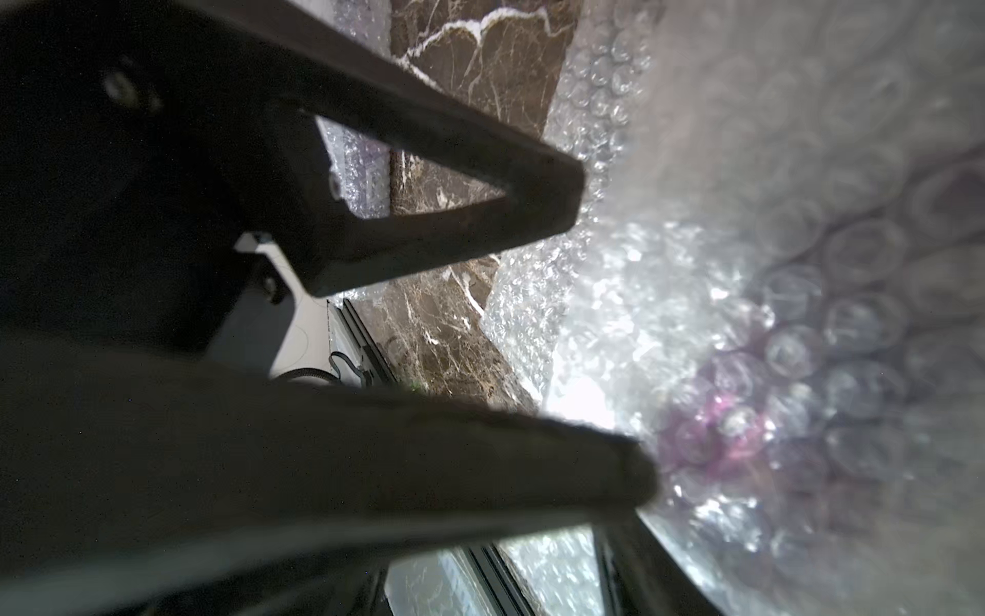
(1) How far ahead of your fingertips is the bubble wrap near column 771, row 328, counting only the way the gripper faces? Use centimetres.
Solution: 3.8 cm
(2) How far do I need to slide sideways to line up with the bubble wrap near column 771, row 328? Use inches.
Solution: right by 3.7 in
